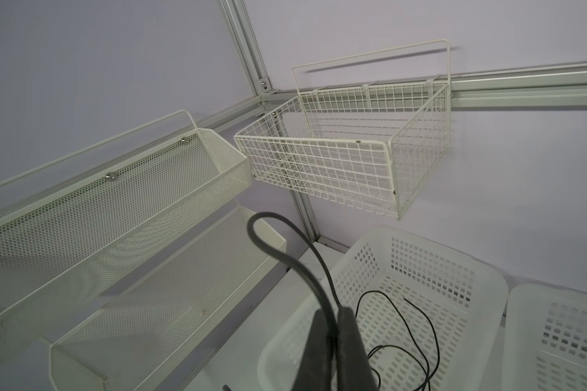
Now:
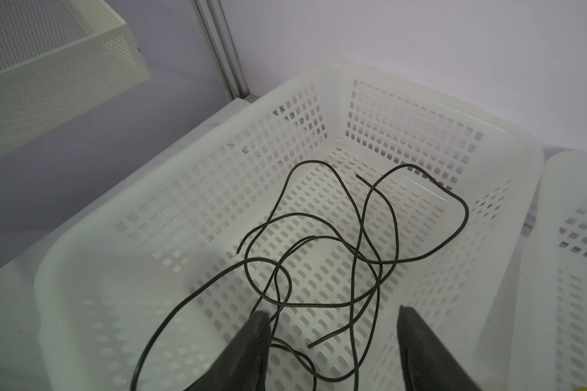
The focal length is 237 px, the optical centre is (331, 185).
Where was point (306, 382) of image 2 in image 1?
out of view
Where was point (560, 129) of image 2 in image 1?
[517, 268]
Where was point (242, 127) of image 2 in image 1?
[334, 278]
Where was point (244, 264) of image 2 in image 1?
hidden
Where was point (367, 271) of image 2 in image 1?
[420, 370]
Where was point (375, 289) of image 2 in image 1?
[426, 383]
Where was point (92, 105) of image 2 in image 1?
[264, 276]
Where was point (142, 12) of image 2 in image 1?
[271, 211]
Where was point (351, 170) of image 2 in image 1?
[399, 293]
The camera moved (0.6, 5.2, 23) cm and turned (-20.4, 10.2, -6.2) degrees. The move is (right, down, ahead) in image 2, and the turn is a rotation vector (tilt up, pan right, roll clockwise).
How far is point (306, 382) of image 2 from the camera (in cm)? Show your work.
Same point in image 1: out of view, so can't triangulate
Depth ≈ 20.2 cm
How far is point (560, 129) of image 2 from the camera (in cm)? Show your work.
Same point in image 1: (517, 268)
Lens distortion: small
Corrected for the turn = (517, 268) rotated by (20.4, -10.2, 6.2) degrees = (444, 191)
Parallax in x = 444 − 560 = -116 px
Pixels from centre = 444 − 331 = 113 px
Depth = (focal length × move right − pixels from centre × move ahead) ÷ parallax = (237 × 0.6 − 113 × 23) ÷ (-116) = (142.2 − 2599) ÷ (-116) = -2456.8 ÷ (-116) = 21.2 cm
